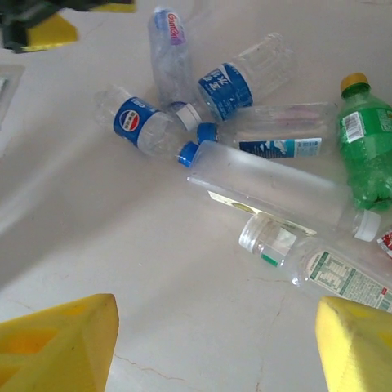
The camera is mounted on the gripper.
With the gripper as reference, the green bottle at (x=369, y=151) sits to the right.
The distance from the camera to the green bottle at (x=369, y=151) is 0.325 meters.
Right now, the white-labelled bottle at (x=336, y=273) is 0.226 meters from the gripper tips.
